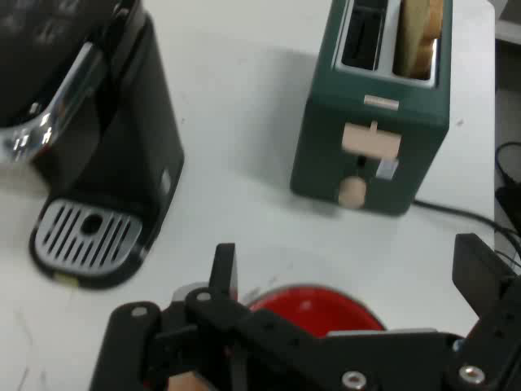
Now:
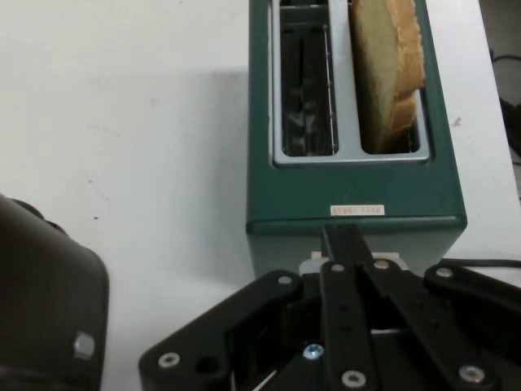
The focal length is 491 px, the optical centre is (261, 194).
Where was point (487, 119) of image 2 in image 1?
[484, 124]
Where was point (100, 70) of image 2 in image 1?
[206, 31]
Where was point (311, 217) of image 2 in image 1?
[351, 98]
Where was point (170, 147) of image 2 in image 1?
[246, 90]
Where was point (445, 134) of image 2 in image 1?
[447, 76]
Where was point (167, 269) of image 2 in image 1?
[227, 163]
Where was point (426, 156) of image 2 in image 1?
[432, 83]
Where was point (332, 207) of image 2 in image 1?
[366, 95]
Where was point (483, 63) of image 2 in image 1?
[489, 89]
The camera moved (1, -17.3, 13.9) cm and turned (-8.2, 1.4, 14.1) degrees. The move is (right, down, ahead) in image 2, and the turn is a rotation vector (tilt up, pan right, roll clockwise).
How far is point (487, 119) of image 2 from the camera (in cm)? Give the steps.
Match in image 1: (484, 124)
Lens distortion: small
Without the rotation = (484, 124) rotated by (8.2, -1.4, -14.1) degrees = (445, -1)
Shift in y = -1 - 119 = -120 px
Pixels from centre = -1 - 194 = -195 px
Depth = (focal length × move down - pixels from centre × move ahead) / shift = (491 × (-17.3) - (-195) × 13.9) / (-120) = (-8494.3 - (-2710.5)) / (-120) = -5783.8 / (-120) = 48.2 cm
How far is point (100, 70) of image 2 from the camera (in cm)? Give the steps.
Match in image 1: (206, 31)
Lens distortion: small
Without the rotation = (206, 31) rotated by (8.2, -1.4, -14.1) degrees = (141, -30)
Shift in y = -30 - 70 = -100 px
Pixels from centre = -30 - 194 = -224 px
Depth = (focal length × move down - pixels from centre × move ahead) / shift = (491 × (-17.3) - (-224) × 13.9) / (-100) = (-8494.3 - (-3113.6)) / (-100) = -5380.7 / (-100) = 53.8 cm
